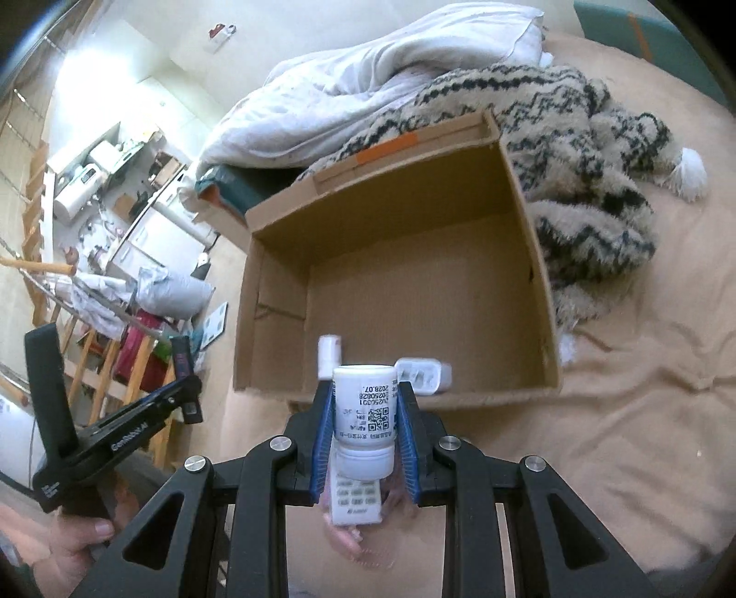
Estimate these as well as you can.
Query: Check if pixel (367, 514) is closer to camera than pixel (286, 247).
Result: yep
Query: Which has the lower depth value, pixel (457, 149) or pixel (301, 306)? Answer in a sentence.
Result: Pixel (457, 149) is in front.
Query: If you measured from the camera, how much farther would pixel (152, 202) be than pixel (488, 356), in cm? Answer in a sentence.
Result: I'd say 176.8 cm.
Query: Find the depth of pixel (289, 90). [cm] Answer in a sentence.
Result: I'd say 65.0 cm.
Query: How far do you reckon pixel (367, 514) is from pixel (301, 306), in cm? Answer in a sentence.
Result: That's roughly 26.0 cm.
